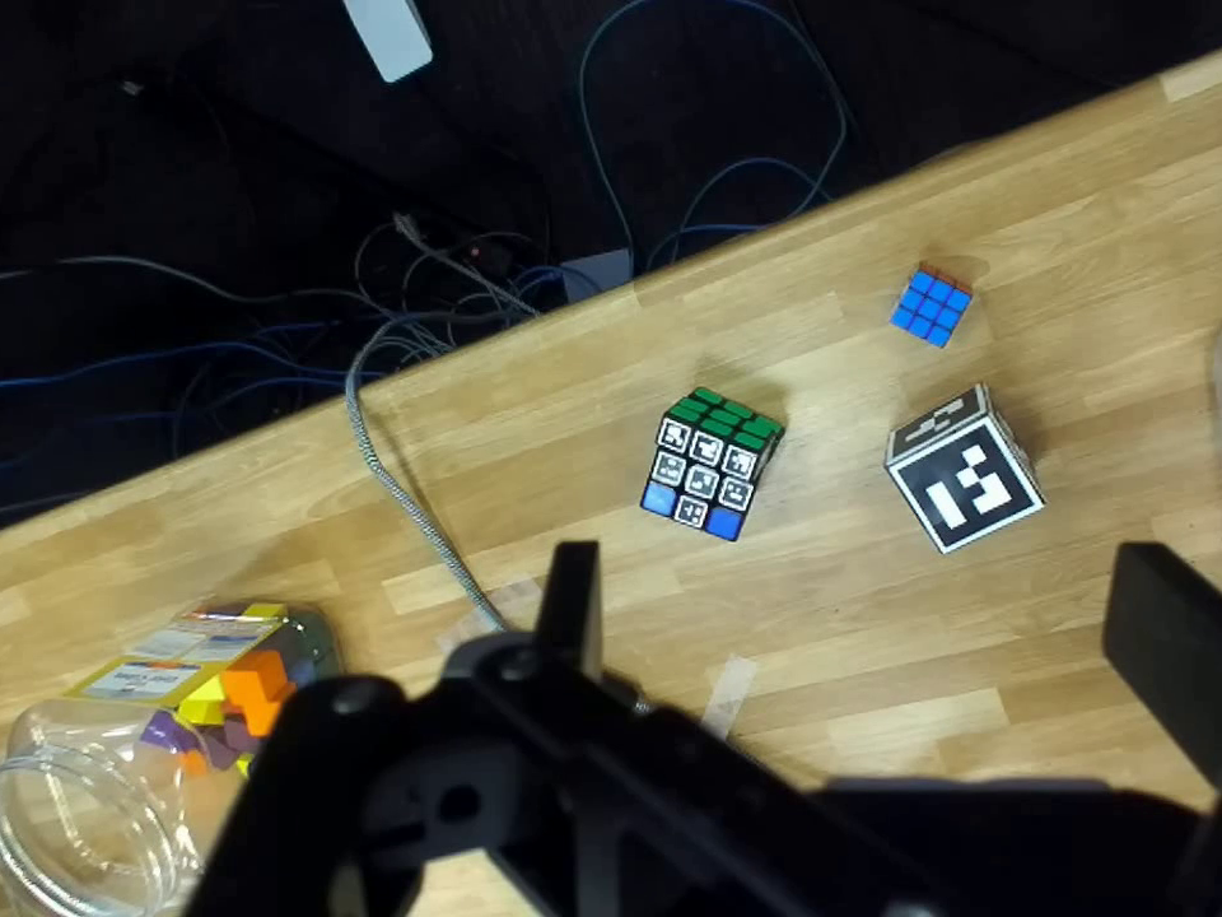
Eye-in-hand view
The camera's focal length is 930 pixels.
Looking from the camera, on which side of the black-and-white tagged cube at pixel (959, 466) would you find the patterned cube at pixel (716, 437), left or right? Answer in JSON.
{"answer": "left"}
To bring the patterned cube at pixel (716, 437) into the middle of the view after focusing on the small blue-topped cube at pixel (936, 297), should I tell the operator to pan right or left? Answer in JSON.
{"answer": "left"}
